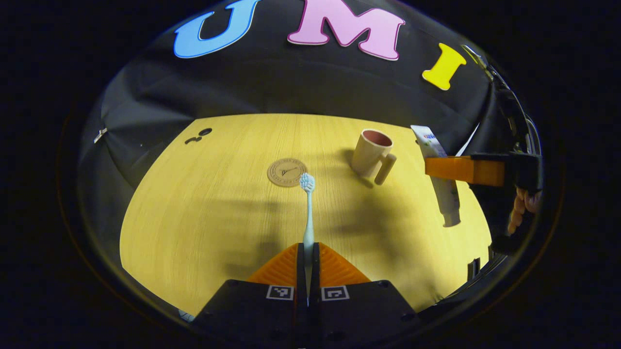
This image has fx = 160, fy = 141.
Input: Which is closer: the round coaster seen at 287,173, the desk seen at 193,218?
Output: the desk
Input: Find the depth of pixel 202,94. (Unit: m)
Output: around 0.381 m
Input: Would you say pixel 352,278 or pixel 394,158 is farther from the camera?
Output: pixel 394,158
Input: Please compute the straight-line distance between the desk seen at 193,218 and the round coaster seen at 287,173. (Unit: m)
Output: around 0.229 m
Input: Is pixel 322,120 at less than 0.3 m from the camera?
Output: no
Input: If I'm looking through this camera, how far away is pixel 425,247 (m)?
Output: around 0.217 m
